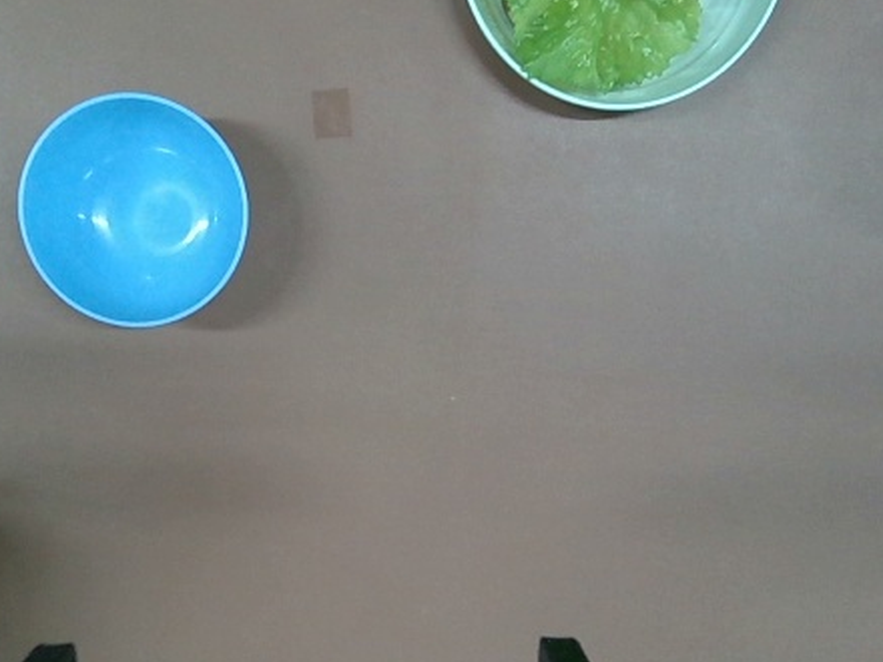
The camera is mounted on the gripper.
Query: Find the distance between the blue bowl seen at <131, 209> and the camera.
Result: ~0.499 metres
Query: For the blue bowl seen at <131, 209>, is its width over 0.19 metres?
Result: no
